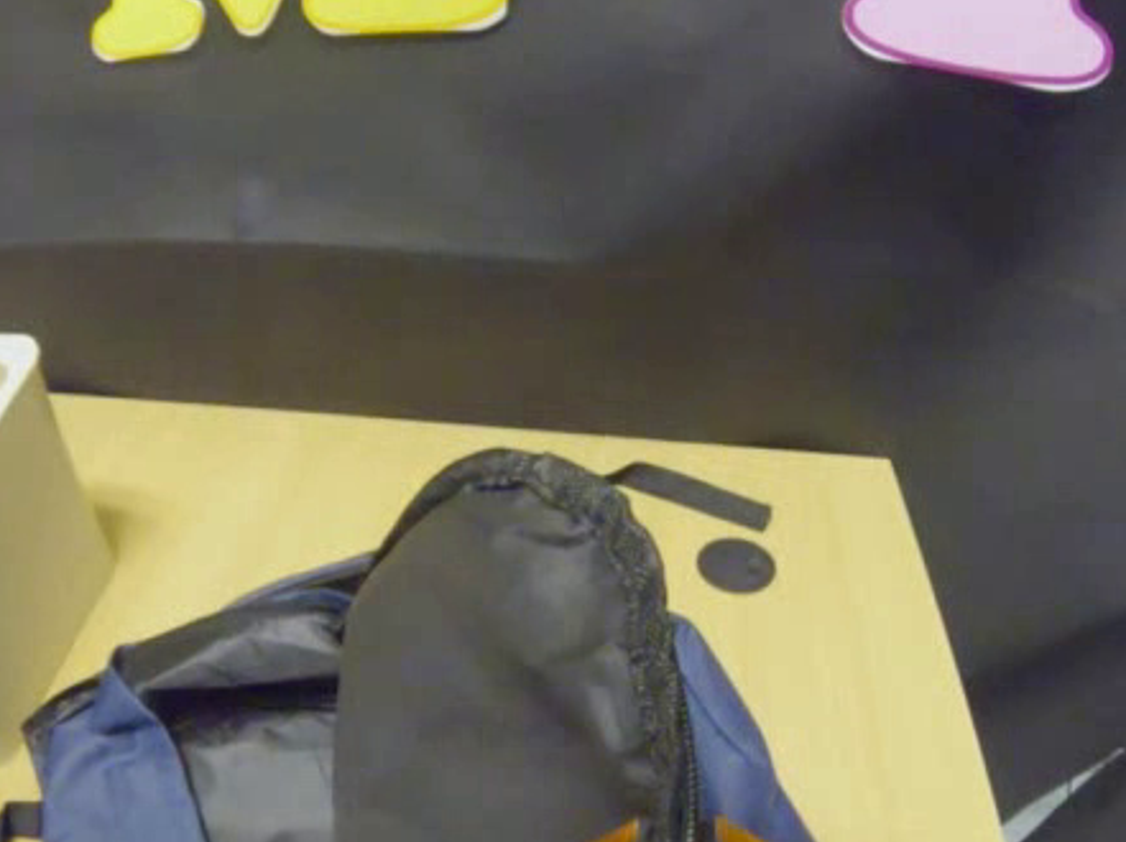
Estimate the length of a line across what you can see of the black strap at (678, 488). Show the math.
Actual span ~ 12.7 cm
Opposite edges: (620, 469), (770, 519)
Span in pixels = sqrt((770 - 620)**2 + (519 - 469)**2) = 158 px
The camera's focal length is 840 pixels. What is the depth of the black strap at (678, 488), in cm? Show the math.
Depth = focal length * actual span / span in pixels = 840 * 12.7 / 158 = 67.5 cm
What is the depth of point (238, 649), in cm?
43.5
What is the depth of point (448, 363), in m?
0.644
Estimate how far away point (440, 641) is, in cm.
19.1
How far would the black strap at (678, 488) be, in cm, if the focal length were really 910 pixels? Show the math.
Depth = focal length * actual span / span in pixels = 910 * 12.7 / 158 = 73.1 cm
